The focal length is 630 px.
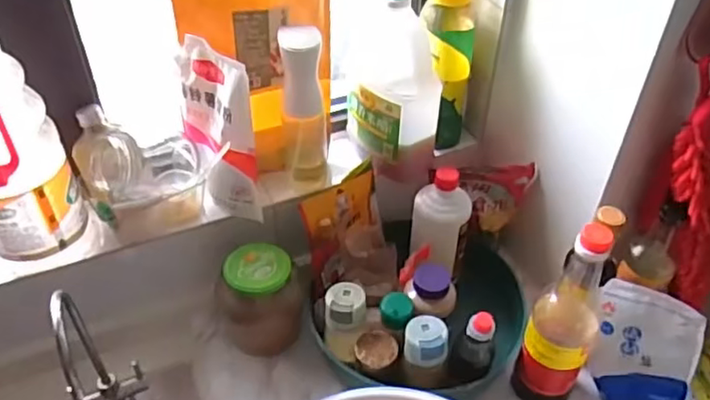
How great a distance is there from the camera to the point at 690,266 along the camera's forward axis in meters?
0.75

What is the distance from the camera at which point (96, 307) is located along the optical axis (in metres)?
0.84

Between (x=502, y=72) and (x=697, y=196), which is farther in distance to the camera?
(x=502, y=72)

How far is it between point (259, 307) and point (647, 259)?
0.50m

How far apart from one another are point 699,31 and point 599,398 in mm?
453

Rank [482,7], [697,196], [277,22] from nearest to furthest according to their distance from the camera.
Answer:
[697,196], [277,22], [482,7]

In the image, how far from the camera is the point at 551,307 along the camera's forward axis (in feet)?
2.36

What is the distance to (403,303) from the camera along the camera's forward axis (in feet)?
2.49

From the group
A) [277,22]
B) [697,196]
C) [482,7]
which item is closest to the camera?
[697,196]

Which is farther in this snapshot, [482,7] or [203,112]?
[482,7]

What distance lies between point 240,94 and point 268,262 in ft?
0.74

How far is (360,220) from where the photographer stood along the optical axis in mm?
887

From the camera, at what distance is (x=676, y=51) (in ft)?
2.10

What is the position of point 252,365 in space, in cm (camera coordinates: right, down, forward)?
(-13.6, 22.0, 83.2)

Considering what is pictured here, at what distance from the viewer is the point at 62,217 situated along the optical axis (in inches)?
28.06

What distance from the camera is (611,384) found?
2.613ft

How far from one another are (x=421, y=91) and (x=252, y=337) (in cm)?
39.0

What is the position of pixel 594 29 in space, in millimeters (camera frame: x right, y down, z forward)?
(290, -206, 759)

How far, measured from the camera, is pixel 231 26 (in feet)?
2.45

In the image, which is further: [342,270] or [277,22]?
[342,270]

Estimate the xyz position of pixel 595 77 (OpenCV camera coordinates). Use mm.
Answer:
(303, -154, 788)

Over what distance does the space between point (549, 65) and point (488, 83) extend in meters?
0.09

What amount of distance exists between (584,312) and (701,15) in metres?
0.34
